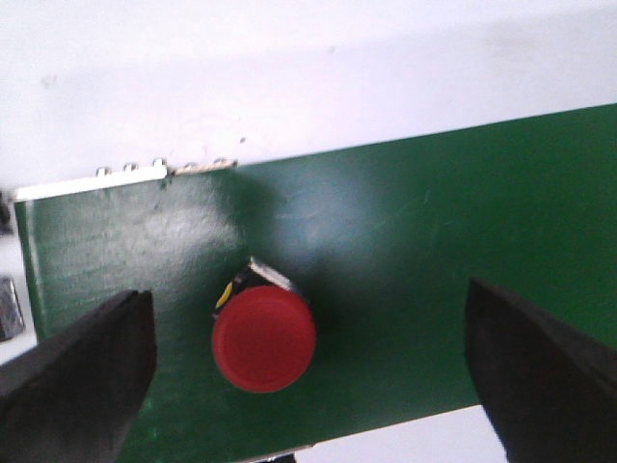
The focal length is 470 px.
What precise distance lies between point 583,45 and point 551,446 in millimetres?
333

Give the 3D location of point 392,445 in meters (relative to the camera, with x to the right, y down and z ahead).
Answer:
(0.057, 0.160, 0.330)

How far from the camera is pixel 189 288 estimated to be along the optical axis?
0.242 metres

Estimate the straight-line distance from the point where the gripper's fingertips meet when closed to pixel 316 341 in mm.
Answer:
137

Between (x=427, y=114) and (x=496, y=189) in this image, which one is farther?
(x=427, y=114)

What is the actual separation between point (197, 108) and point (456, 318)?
20.3 cm

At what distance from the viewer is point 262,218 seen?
0.244 metres

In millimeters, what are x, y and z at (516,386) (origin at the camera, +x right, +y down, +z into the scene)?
(41, 34, 95)

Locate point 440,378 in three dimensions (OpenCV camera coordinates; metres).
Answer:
(0.070, 0.089, 0.256)

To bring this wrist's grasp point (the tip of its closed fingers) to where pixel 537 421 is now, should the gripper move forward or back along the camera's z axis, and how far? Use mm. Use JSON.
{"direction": "back", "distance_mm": 29}

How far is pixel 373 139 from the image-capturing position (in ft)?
1.058

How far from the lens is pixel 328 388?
25.0 centimetres

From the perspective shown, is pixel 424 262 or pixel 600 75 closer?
pixel 424 262

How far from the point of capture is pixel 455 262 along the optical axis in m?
0.256

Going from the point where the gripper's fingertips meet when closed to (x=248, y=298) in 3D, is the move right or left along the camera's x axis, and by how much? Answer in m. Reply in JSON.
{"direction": "left", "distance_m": 0.023}

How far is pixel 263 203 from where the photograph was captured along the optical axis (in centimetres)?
24.4

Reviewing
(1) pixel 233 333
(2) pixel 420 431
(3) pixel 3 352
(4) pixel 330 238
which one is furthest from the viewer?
(2) pixel 420 431

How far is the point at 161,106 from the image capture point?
1.003ft

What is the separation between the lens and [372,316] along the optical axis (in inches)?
9.90

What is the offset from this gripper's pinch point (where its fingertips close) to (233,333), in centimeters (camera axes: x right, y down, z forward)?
(-2.7, 1.2, 5.9)

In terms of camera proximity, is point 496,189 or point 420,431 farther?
point 420,431

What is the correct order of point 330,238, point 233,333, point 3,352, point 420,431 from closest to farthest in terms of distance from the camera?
point 233,333 < point 330,238 < point 3,352 < point 420,431

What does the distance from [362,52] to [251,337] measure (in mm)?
218

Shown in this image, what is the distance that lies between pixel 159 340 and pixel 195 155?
0.122 metres

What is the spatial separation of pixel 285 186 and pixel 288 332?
89 mm

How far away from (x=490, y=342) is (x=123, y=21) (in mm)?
292

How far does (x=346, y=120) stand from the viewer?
32.0cm
